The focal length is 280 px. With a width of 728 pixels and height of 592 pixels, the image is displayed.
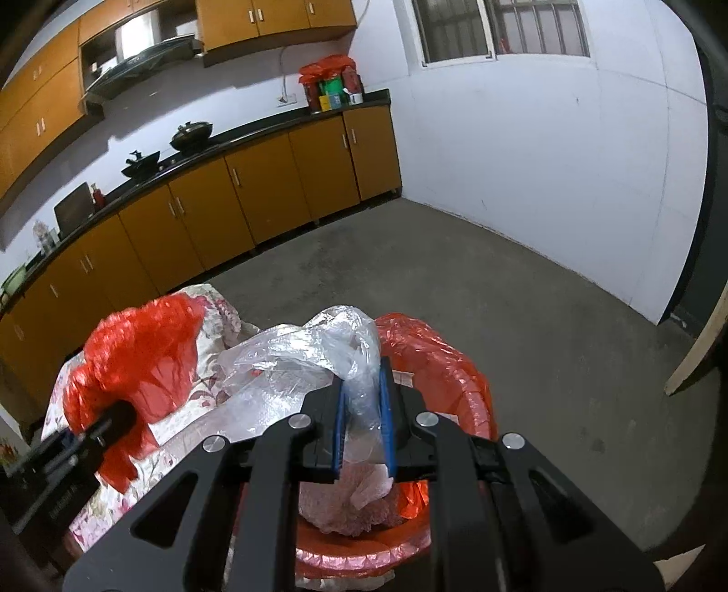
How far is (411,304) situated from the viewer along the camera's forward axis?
114.5cm

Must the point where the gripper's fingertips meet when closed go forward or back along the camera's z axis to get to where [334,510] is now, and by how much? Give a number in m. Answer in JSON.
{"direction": "forward", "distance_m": 0.125}

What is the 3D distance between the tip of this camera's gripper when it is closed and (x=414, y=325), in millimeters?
217

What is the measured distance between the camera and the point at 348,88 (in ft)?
5.652

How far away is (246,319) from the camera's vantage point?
127.5 cm

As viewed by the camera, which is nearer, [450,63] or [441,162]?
[450,63]

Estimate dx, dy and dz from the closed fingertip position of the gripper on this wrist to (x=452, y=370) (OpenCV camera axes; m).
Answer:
(0.094, 0.042, 0.152)

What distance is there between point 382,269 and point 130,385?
1295 mm

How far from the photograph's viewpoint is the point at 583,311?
0.888 m

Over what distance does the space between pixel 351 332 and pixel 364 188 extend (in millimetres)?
1979

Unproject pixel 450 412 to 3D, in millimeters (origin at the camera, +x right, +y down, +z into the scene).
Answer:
(99, 131, 287)

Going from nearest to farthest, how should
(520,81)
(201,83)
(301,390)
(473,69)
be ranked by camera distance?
(301,390) < (520,81) < (473,69) < (201,83)

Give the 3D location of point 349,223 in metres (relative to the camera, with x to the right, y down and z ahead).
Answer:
(-0.095, -0.501, 1.897)

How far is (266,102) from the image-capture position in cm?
173.0

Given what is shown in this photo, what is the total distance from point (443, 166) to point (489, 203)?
1.292 feet

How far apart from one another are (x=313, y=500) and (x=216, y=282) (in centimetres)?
166.1

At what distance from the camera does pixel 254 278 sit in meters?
1.566

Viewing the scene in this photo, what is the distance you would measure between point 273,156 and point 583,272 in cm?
183.0

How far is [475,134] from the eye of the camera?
1.228 metres

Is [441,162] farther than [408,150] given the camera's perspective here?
No

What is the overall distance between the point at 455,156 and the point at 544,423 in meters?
1.445

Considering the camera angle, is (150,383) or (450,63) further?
(450,63)

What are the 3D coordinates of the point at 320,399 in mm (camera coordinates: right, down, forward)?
(-15, 35, 89)

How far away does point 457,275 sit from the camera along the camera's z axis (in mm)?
1238

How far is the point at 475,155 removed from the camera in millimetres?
1313

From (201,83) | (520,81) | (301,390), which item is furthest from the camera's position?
(201,83)

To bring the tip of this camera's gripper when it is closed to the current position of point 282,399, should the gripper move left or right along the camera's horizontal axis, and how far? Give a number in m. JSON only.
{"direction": "left", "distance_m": 0.036}
